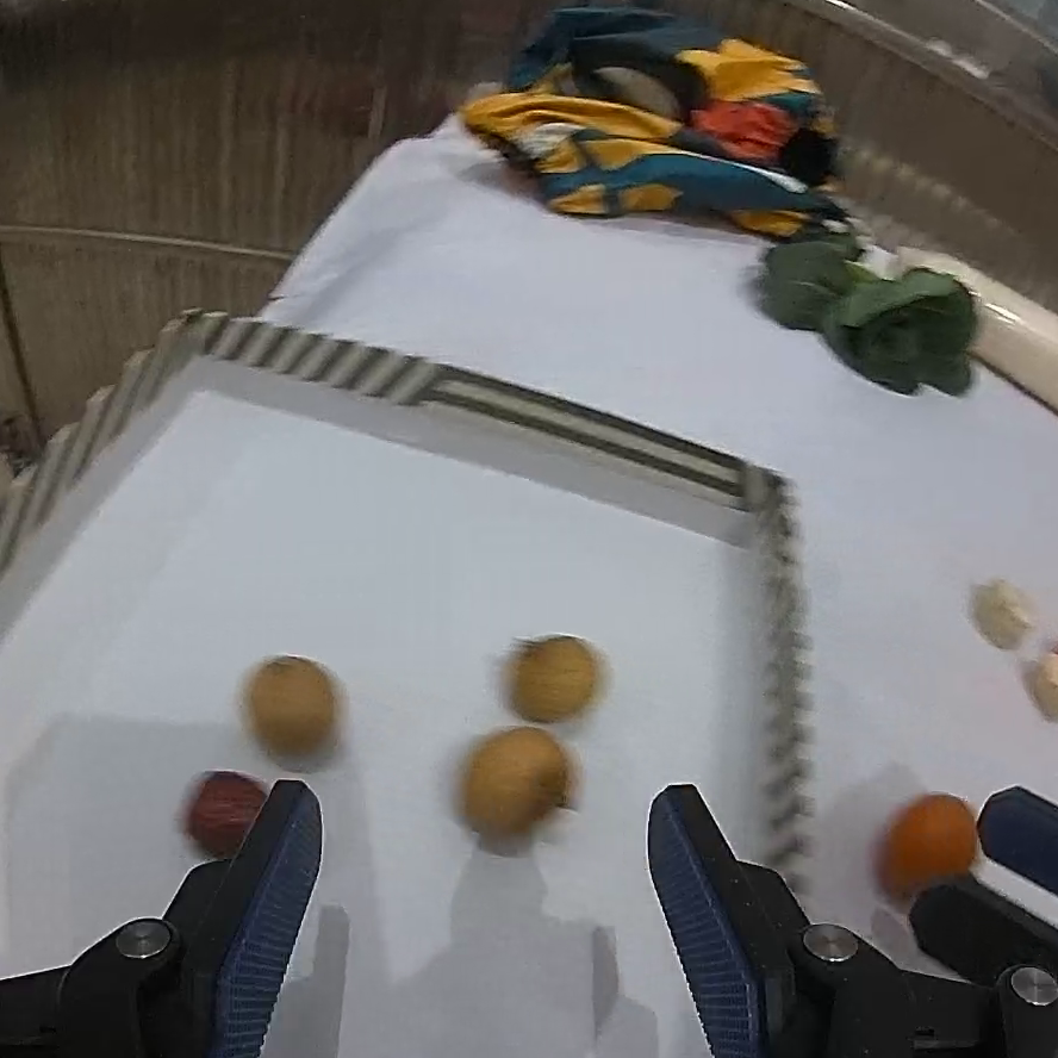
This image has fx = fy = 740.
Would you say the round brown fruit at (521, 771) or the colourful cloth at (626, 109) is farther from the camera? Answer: the colourful cloth
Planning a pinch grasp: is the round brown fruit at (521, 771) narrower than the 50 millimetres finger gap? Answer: yes
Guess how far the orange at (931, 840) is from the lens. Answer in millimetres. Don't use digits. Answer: one hundred seventy-two millimetres
